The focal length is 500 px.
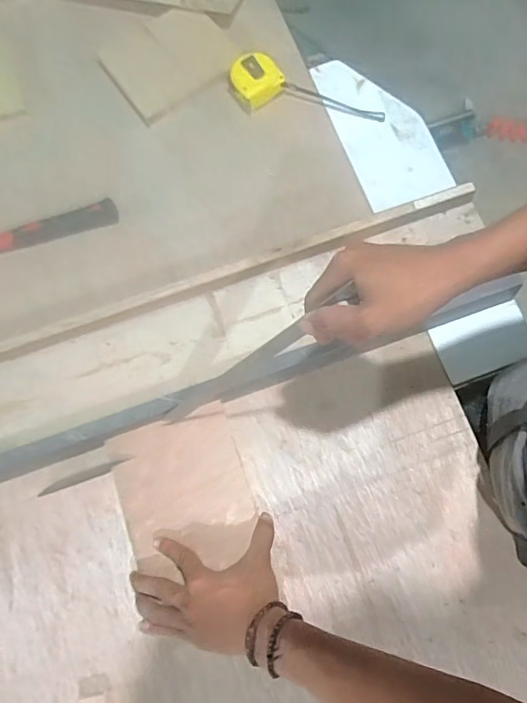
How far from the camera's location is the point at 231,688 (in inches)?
20.01

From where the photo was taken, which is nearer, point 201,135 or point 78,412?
point 78,412

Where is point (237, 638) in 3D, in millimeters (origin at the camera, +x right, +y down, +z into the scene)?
(-23, 272, 446)

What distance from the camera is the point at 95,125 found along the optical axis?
0.823 metres

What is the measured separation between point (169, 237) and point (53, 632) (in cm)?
50.6

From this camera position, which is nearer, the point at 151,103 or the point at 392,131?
the point at 392,131

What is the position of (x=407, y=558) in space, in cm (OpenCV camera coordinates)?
(16.3, 23.5, 52.0)

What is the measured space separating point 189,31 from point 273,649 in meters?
0.860

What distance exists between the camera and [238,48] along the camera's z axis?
32.46 inches

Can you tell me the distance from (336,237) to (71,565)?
1.646ft

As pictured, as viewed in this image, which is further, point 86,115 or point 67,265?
point 86,115

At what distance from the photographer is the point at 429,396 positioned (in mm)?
582

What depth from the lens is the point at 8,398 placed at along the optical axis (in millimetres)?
654

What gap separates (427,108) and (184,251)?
1.606 metres

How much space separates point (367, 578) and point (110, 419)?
1.130ft

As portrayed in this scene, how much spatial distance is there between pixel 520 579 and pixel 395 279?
14.95 inches

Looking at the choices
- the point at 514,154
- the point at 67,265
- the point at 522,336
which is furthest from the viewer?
the point at 514,154

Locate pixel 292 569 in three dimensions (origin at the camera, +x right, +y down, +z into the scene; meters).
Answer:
(0.035, 0.249, 0.537)

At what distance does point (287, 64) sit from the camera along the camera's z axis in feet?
2.612

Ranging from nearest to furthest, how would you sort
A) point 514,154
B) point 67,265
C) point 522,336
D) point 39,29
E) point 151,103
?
1. point 522,336
2. point 67,265
3. point 151,103
4. point 39,29
5. point 514,154

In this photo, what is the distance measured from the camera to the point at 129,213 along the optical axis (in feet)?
2.463

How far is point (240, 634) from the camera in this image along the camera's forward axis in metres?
0.444

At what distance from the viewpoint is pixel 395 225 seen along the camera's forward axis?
0.640m
